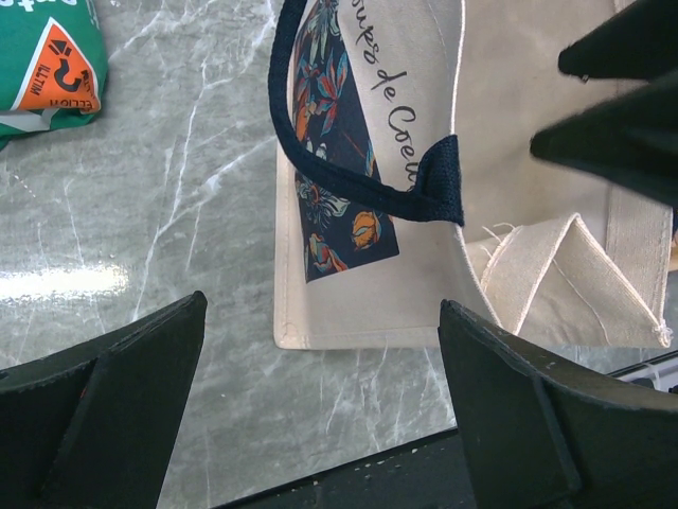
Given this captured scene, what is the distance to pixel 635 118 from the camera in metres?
0.153

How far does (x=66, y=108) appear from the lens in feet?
0.971

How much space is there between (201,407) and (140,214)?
164mm

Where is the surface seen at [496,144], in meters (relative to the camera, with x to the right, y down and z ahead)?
(0.124, -0.088, 0.322)

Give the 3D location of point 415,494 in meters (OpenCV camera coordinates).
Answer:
(0.074, 0.224, 0.388)

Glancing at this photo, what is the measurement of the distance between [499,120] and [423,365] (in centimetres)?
24.4

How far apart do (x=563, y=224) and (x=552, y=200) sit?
0.311ft

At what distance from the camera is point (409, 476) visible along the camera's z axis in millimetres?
390

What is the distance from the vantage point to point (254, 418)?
0.345m

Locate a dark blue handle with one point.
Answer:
(350,180)

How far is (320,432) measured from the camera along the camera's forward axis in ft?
1.202

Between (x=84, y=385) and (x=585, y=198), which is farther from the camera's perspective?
(x=585, y=198)

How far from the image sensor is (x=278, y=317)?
0.366 metres

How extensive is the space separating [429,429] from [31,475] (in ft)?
1.309

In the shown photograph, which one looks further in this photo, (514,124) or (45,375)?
(514,124)

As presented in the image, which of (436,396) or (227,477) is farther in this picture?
(436,396)

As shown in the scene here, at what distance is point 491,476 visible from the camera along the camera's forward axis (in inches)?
3.87

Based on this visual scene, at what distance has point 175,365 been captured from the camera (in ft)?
0.403
